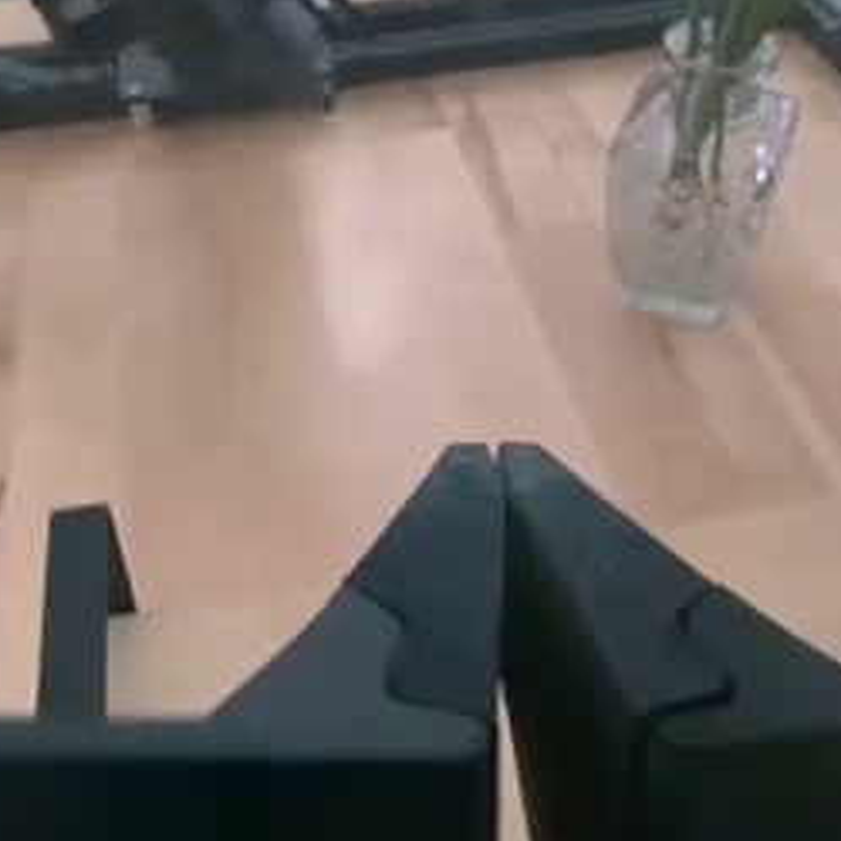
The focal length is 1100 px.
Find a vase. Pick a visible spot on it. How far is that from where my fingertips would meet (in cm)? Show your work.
Where the fingertips would meet: pixel (480, 504), depth: about 10.9 cm
Vase: pixel (690, 190), depth: about 45.5 cm
Ahead = object depth - fingertip depth = 45.5 - 10.9 = 34.6 cm
Right of the fingertips: about 12.1 cm
Down from the fingertips: about -7.1 cm
Total distance = sqrt(ahead^2 + right^2 + down^2) = sqrt(34.6^2 + 12.1^2 + (-7.1)^2) = 37.3 cm
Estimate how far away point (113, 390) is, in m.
0.480
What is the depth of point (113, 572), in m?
0.202
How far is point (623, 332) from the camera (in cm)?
49.4
